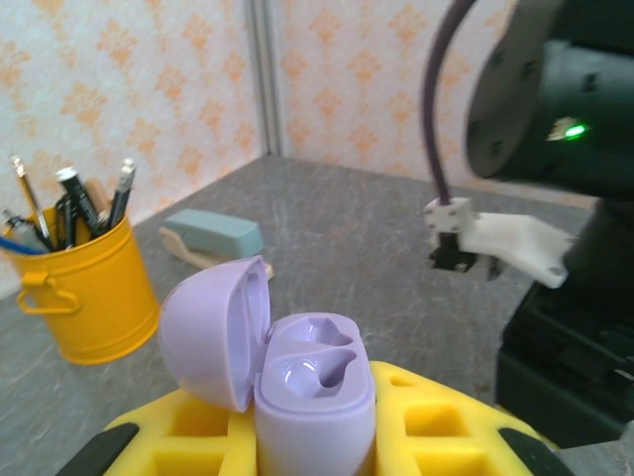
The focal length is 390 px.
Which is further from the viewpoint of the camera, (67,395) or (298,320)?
(67,395)

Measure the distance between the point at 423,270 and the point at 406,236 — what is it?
0.229 ft

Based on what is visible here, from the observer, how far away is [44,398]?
1.013 feet

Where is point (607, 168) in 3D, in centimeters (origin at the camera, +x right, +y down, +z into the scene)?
(10.0, -2.4, 13.0)

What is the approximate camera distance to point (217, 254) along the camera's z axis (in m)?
0.423

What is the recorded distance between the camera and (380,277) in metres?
0.419

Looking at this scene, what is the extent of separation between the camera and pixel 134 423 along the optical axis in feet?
0.208

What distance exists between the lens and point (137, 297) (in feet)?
1.112

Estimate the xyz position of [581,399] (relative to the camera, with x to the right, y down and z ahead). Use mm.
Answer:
(127, 76, 183)

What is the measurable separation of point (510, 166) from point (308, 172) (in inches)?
21.88

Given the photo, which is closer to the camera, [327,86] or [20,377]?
[20,377]

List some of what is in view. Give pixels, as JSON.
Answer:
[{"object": "lilac charging case", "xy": [315, 392]}]

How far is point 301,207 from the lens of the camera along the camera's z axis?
22.19 inches

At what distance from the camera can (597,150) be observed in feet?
0.414

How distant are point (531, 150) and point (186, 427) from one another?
5.04 inches

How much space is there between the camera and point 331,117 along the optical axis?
72.6 centimetres

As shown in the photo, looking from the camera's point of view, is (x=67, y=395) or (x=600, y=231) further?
(x=67, y=395)

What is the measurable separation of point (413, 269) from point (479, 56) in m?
0.347
